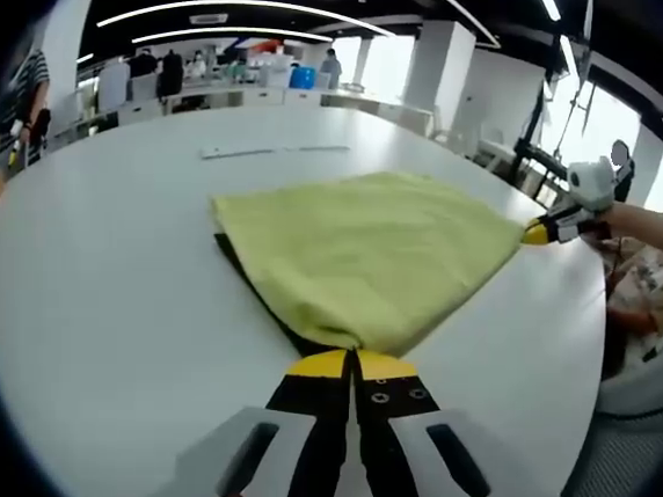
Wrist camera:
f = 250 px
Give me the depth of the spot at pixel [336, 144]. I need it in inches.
approximately 19.2 inches
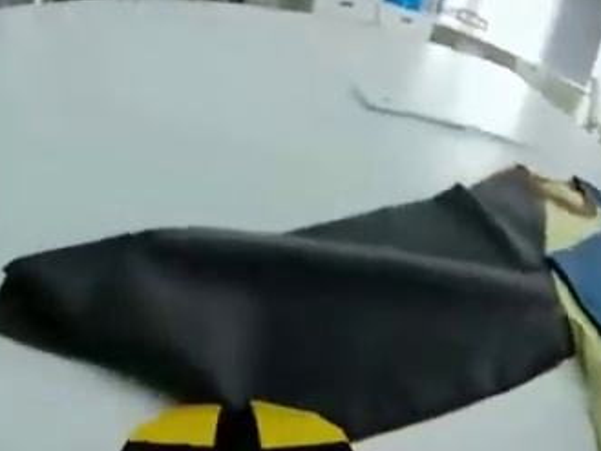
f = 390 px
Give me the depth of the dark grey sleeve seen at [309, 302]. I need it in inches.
approximately 6.2 inches
